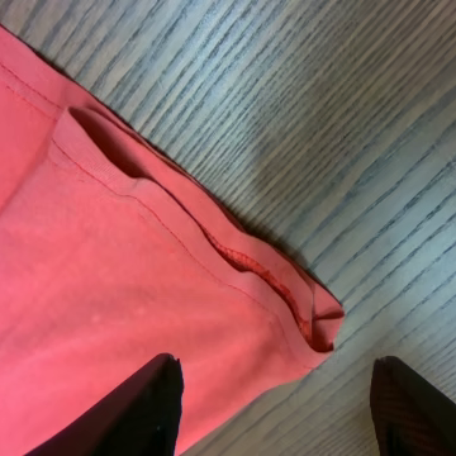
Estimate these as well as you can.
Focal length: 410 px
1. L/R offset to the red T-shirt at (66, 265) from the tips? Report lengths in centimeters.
Left 10 cm.
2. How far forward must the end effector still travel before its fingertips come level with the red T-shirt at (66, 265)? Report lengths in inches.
Around 4 in.
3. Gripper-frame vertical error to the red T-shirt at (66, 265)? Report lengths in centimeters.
Down 3 cm.
